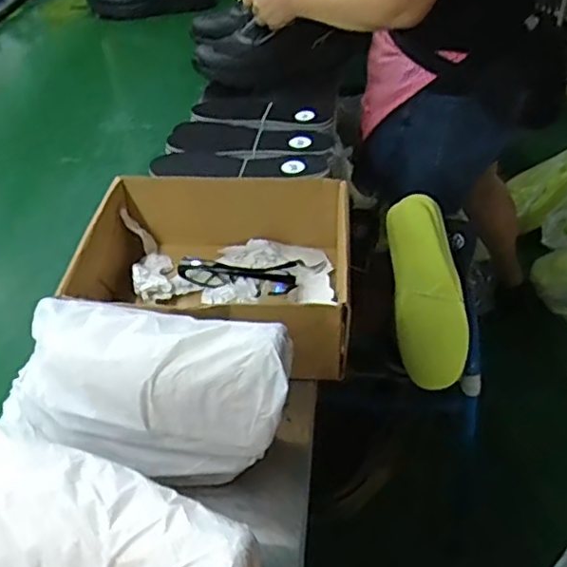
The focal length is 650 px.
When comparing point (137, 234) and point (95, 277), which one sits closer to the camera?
point (95, 277)

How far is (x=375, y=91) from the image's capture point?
1117 mm

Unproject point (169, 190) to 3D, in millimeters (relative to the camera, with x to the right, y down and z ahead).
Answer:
(-134, -110, 762)

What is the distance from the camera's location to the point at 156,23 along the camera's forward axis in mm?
1467

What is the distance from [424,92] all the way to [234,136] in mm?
381

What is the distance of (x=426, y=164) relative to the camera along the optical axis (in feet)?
3.589

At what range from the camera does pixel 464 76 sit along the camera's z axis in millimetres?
979

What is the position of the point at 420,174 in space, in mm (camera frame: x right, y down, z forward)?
(233, -186, 1106)

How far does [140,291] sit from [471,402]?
1.965 feet

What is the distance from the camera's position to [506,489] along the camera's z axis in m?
1.455

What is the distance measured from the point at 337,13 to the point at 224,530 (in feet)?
2.655

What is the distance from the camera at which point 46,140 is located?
1.065 m

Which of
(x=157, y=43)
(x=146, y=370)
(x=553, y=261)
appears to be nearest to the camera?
(x=146, y=370)

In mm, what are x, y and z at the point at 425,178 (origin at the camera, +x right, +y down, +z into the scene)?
(240, -179, 1103)

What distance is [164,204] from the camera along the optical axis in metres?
0.770

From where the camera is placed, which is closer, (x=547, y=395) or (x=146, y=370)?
(x=146, y=370)

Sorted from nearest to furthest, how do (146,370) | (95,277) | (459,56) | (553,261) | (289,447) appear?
(146,370) < (289,447) < (95,277) < (459,56) < (553,261)

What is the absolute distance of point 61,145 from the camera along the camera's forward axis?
40.95 inches

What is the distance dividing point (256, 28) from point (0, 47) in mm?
782

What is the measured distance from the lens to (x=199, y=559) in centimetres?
37.3

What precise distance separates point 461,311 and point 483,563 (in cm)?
75.7

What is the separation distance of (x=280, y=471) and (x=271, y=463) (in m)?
0.012

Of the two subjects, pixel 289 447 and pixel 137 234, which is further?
pixel 137 234
